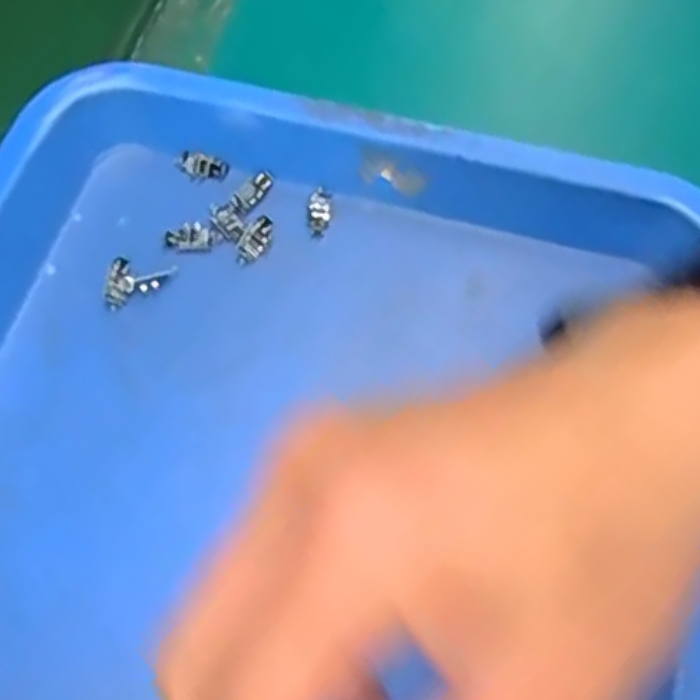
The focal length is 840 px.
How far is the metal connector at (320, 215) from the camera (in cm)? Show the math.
Opposite edges: (320, 187), (320, 238)
Actual size ≈ 2.5 cm
Size in the image = 238 - 187 = 51 px
Depth = focal length * actual size / size in the image = 840 * 2.5 / 51 = 41.2 cm
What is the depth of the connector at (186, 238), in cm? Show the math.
Opposite edges: (163, 236), (215, 236)
Actual size ≈ 2.5 cm
Size in the image = 215 - 163 = 52 px
Depth = focal length * actual size / size in the image = 840 * 2.5 / 52 = 40.4 cm
